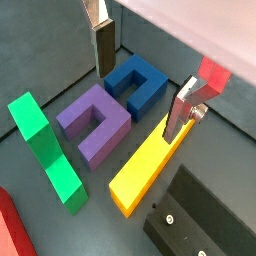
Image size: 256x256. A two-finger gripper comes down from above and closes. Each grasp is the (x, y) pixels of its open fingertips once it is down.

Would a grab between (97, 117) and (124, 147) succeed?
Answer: No

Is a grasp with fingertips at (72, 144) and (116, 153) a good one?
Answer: No

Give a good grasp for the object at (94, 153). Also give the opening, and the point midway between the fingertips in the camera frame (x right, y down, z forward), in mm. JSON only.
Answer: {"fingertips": [[84, 136], [126, 147]], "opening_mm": 82, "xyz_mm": [-36, 18, 289]}

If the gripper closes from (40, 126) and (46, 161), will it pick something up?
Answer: No

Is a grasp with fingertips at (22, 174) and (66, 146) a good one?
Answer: Yes

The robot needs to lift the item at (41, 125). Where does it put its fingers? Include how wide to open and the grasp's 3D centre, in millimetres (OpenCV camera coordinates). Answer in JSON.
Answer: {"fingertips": [[27, 162], [62, 132]], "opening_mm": 52, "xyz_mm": [-107, 18, 212]}

